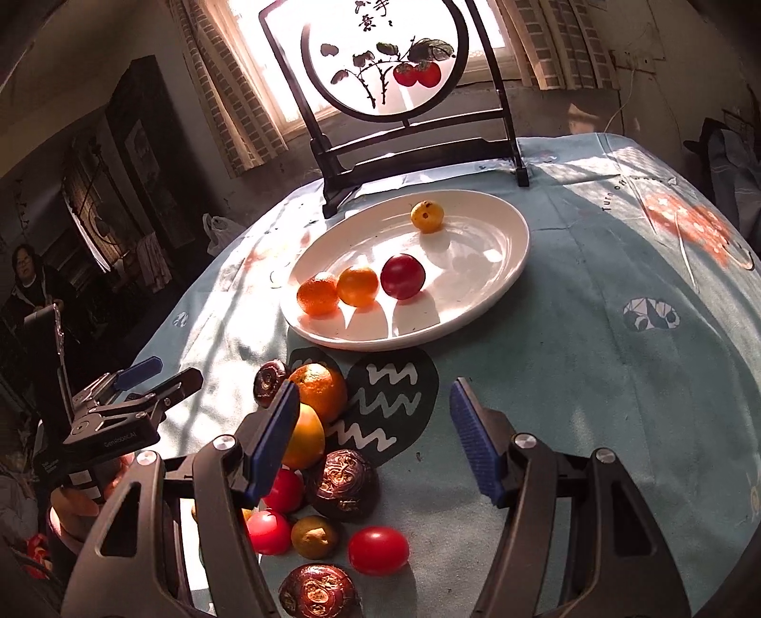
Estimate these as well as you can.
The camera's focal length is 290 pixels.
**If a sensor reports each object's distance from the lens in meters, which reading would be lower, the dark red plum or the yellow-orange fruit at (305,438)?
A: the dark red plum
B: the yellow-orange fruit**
B

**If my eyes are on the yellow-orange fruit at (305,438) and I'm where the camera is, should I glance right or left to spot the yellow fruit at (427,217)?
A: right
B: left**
A

